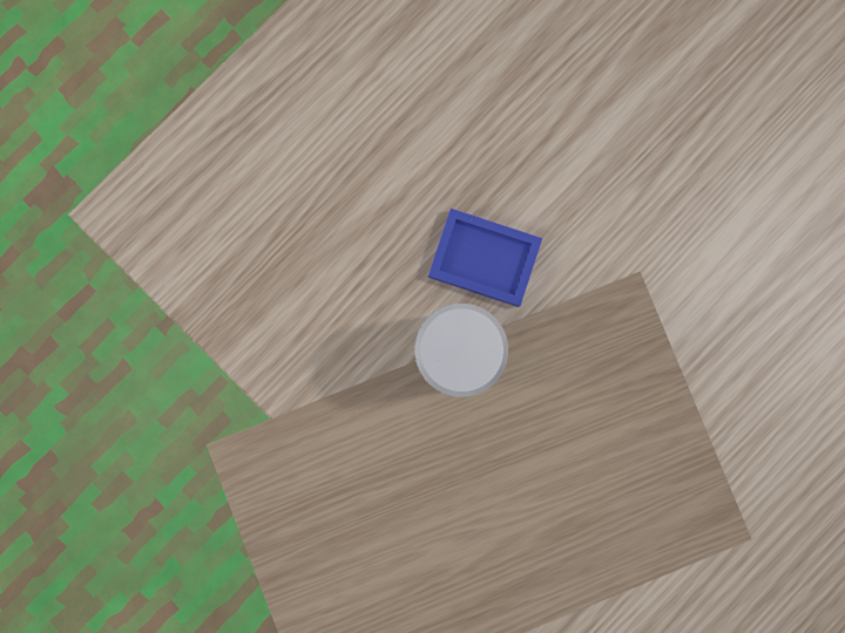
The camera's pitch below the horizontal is 87 deg.
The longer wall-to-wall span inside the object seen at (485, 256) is 6.8 centimetres.
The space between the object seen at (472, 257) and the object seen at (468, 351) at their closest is 2.0 centimetres.
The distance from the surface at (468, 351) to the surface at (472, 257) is 14.2 centimetres.
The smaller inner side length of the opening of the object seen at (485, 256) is 4.7 centimetres.
